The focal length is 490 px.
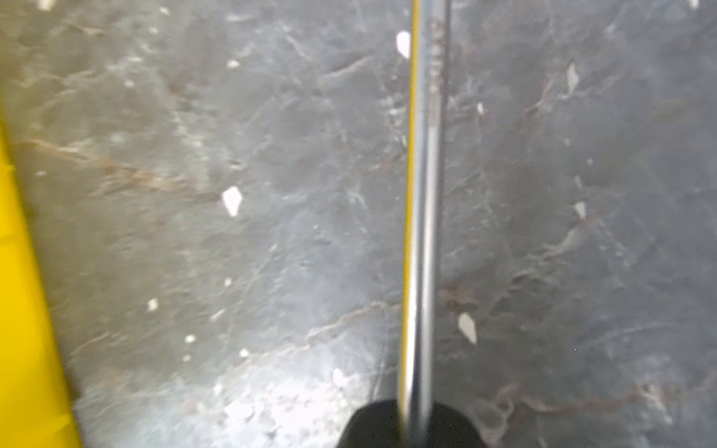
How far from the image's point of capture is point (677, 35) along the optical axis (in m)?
0.09

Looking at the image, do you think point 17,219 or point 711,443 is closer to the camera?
point 711,443

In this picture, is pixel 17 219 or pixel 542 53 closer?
pixel 542 53

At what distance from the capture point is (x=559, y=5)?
91 millimetres

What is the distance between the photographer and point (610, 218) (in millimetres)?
95

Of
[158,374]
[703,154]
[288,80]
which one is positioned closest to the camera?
[703,154]

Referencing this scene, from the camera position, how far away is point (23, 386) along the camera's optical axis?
126 mm

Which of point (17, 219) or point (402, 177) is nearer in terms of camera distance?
point (402, 177)

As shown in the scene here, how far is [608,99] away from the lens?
0.09 meters

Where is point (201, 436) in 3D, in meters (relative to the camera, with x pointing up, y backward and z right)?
(-0.049, -0.129, -0.038)

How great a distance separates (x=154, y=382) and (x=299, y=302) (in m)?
0.04

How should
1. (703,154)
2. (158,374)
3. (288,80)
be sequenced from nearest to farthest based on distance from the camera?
1. (703,154)
2. (288,80)
3. (158,374)

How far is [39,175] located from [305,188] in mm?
67

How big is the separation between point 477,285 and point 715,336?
0.05 meters

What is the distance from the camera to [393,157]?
0.10m

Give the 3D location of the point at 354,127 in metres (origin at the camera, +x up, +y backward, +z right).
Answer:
(0.019, -0.107, 0.000)

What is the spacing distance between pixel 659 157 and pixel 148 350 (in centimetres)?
12.4

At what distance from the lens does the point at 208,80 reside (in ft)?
0.37

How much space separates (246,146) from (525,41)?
0.209 feet

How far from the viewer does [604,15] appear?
0.292 ft

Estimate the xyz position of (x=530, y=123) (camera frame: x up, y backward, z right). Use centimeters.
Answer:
(1.9, -9.6, 3.5)

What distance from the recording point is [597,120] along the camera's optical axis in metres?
0.09

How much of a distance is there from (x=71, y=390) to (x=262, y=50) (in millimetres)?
95
